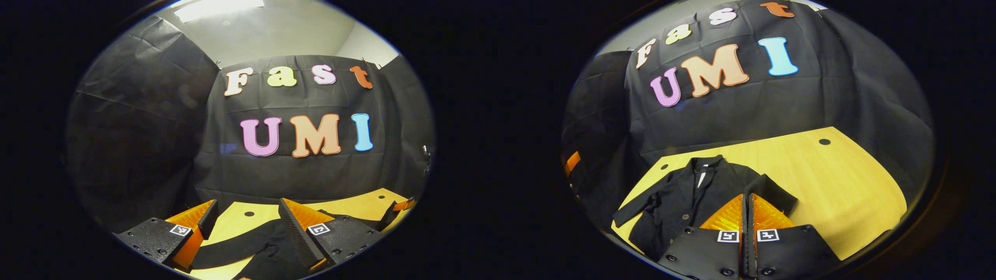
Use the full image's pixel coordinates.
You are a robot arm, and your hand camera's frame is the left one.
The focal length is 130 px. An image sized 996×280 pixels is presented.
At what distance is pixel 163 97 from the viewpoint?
0.51 metres

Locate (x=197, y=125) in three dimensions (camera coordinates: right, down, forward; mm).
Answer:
(-401, -140, 912)

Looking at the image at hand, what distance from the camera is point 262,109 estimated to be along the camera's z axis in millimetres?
856

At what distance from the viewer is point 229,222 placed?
44.2cm

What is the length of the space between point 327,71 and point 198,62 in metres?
0.99

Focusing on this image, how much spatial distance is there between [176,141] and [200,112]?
366mm

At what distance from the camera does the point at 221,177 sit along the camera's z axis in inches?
35.83

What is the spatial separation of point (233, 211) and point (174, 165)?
0.47 metres

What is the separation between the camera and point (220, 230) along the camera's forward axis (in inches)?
14.80

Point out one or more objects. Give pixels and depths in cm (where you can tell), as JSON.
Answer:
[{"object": "table", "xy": [233, 221], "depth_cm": 45.2}, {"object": "bright light panel", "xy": [217, 5]}, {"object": "garment", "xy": [249, 247]}]

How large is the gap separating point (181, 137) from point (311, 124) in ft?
2.75

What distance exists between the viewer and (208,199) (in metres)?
0.90

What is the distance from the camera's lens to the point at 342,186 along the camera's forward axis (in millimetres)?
600

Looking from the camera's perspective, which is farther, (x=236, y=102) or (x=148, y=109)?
(x=236, y=102)

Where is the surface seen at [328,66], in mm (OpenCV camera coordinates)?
(628, -676, 637)

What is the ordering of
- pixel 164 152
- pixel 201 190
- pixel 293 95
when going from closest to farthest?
pixel 164 152 < pixel 293 95 < pixel 201 190

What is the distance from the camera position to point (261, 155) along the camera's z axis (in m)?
0.83

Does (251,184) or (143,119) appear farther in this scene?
(251,184)
